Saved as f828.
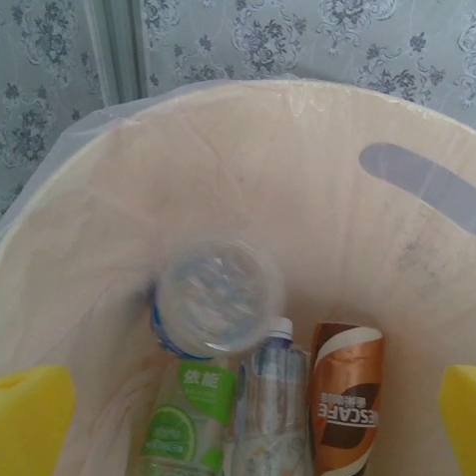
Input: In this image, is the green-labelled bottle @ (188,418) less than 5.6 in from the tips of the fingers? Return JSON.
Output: {"estimate": false}
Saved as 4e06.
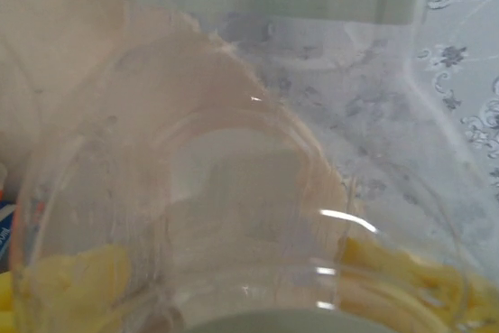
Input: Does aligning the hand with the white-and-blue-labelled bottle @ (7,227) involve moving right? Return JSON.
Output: {"estimate": false}
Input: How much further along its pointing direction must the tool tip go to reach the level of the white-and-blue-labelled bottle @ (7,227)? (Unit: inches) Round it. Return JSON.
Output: {"estimate_in": 3}
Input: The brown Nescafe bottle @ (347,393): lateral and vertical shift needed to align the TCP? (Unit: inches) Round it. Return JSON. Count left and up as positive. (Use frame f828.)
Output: {"left_in": -3, "up_in": -6}
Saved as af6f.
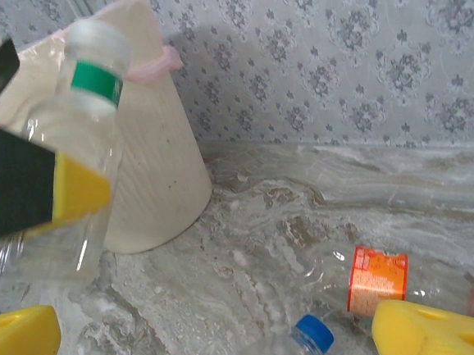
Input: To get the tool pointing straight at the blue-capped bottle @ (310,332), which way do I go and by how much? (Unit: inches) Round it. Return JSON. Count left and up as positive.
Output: {"left_in": -3, "up_in": -5}
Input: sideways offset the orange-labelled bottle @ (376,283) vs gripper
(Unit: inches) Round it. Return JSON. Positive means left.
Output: {"left_in": -5}
